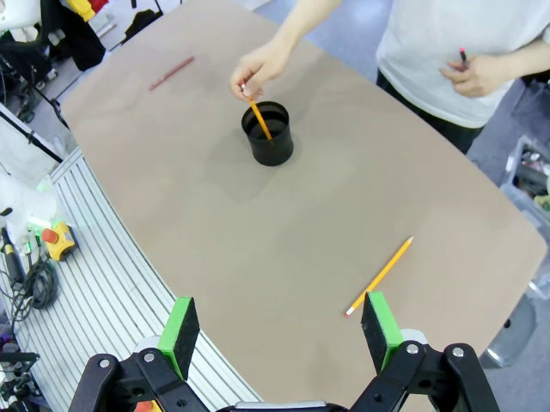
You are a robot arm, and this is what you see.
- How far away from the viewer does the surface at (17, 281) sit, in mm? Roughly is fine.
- 708 mm
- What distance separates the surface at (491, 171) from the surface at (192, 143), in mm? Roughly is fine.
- 1656 mm
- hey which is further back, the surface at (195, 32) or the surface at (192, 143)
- the surface at (195, 32)
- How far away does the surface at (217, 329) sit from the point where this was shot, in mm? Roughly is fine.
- 514 mm
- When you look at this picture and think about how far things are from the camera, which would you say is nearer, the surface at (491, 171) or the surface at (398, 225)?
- the surface at (398, 225)
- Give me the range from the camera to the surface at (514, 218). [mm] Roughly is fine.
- 502 mm
